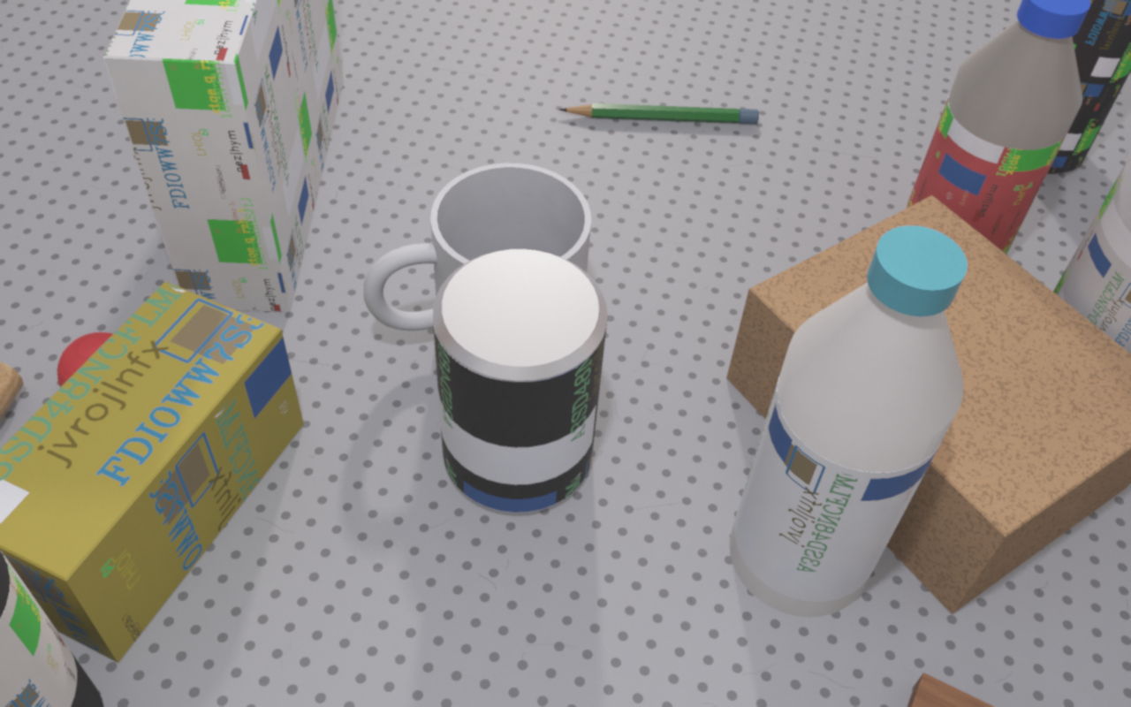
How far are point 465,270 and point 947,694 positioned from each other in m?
0.272

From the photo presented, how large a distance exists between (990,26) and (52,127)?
0.647 metres

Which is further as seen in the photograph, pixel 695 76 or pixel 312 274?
pixel 695 76

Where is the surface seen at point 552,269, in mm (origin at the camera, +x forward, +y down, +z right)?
(480, -37, -6)

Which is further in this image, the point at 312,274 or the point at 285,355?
the point at 312,274

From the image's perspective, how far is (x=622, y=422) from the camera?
566 millimetres

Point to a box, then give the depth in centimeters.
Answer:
(230, 134), 50.8 centimeters

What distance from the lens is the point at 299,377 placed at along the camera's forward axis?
1.886 ft

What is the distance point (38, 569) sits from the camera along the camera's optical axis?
42.2cm

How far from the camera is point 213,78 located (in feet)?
1.587

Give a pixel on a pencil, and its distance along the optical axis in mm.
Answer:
(666, 113), 715 mm

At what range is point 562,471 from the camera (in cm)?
50.8

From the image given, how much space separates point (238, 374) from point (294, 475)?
76 millimetres

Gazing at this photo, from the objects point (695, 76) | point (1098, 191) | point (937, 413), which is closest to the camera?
point (937, 413)

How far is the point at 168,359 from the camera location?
484 millimetres

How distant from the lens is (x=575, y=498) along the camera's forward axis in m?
0.536

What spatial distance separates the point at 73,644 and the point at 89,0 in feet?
1.624

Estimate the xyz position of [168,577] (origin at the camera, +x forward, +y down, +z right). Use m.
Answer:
(0.485, 0.098, -0.174)

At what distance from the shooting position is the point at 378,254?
2.080ft
